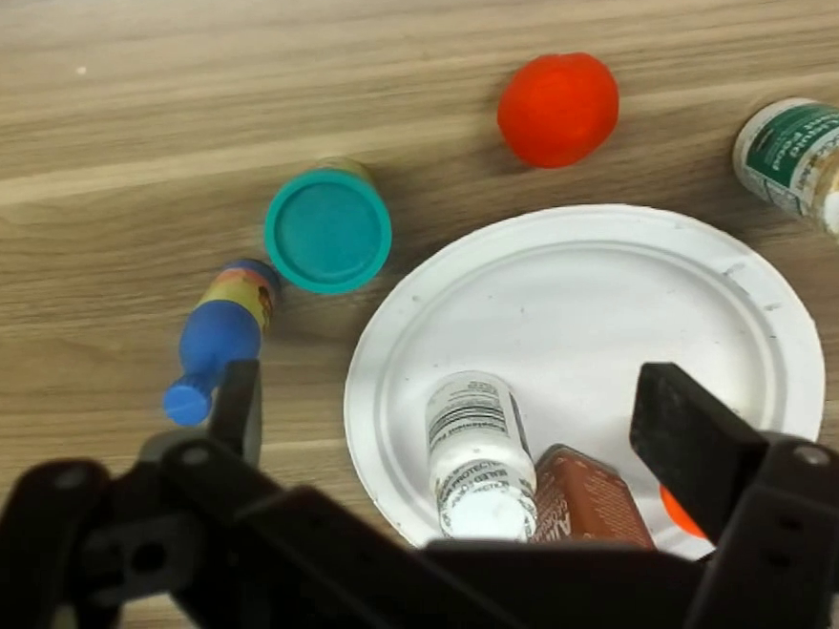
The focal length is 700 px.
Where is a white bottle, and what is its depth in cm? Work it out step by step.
Position in the image: (478, 442)
Edges: (427, 458), (530, 454)
Size in the image = sqrt((530 - 427)^2 + (458 - 454)^2) = 103 px
Physical size ≈ 4.4 cm
Depth = focal length * physical size / size in the image = 700 * 4.4 / 103 = 29.9 cm
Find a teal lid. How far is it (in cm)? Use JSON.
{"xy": [328, 233], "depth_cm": 28.0}
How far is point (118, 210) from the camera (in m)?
0.341
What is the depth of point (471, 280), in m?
0.322
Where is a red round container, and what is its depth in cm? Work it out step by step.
Position in the image: (557, 110)
Edges: (498, 116), (617, 106)
Size in the image = sqrt((617 - 498)^2 + (116 - 106)^2) = 119 px
Physical size ≈ 4.4 cm
Depth = focal length * physical size / size in the image = 700 * 4.4 / 119 = 25.9 cm
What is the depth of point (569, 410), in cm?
35.7
